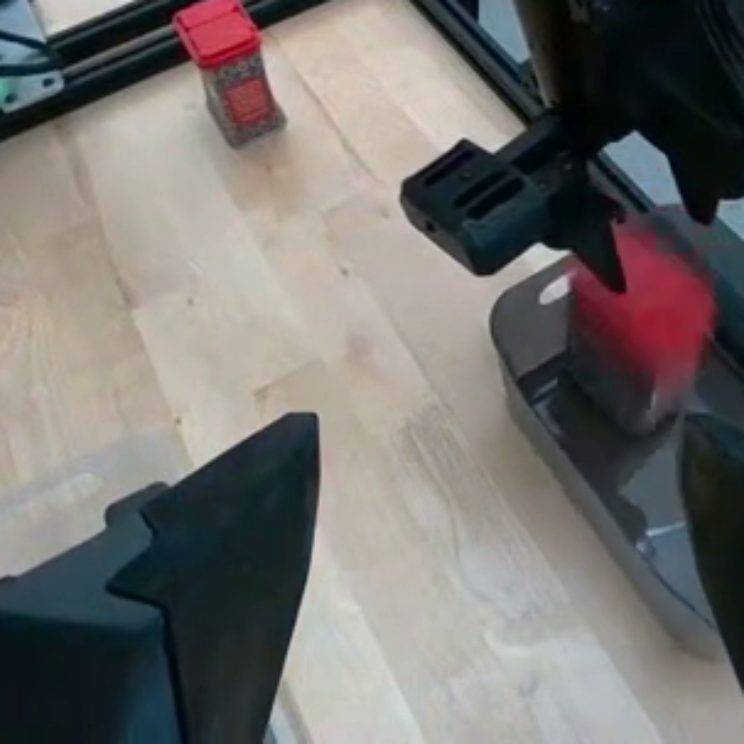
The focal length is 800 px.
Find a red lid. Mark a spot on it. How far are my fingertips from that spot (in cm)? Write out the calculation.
Where the fingertips would meet: at (504, 439), depth ≈ 10.9 cm
Red lid: at (214, 28), depth ≈ 53.3 cm
Ahead = object depth - fingertip depth = 53.3 - 10.9 = 42.4 cm
Right of the fingertips ≈ -15.4 cm
Down from the fingertips ≈ -20.4 cm
Distance = √(ahead² + right² + down²) = √(42.4² + (-15.4)² + (-20.4)²) = 49.5 cm
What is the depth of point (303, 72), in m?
0.626
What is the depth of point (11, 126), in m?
0.608
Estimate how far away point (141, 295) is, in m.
0.521
